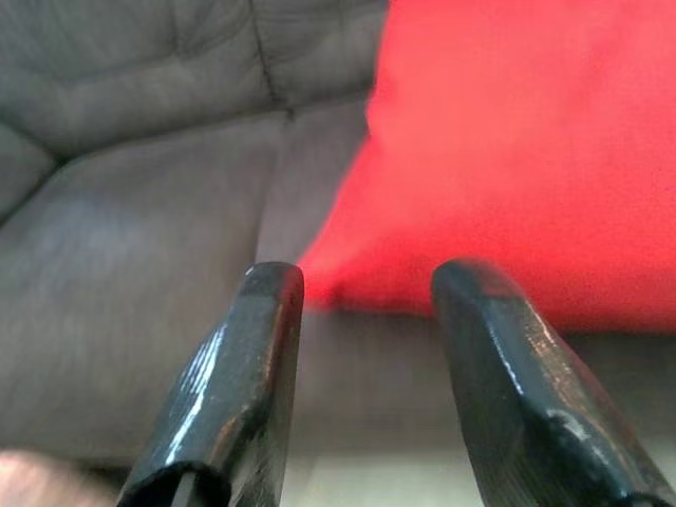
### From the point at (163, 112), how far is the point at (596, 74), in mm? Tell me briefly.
Just about 697 millimeters.

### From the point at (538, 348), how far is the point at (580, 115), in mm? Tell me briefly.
Just about 364 millimeters.

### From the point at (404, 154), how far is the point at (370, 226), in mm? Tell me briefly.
Just about 74 millimeters.

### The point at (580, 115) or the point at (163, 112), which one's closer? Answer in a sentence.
Pretty sure it's the point at (580, 115).

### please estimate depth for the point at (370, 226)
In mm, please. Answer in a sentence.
The depth is 358 millimeters.

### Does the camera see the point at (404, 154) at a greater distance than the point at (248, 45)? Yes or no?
no

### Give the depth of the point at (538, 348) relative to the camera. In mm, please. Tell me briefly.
63 millimeters.

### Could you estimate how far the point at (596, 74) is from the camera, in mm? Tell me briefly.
Roughly 389 millimeters from the viewpoint.

